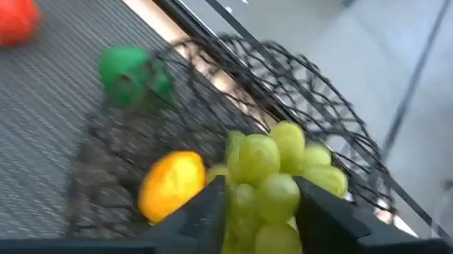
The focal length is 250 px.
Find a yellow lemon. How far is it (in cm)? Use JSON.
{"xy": [171, 185], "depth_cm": 23.6}
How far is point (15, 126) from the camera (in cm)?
25.0
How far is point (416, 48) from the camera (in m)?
2.404
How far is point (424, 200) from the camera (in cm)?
172.4
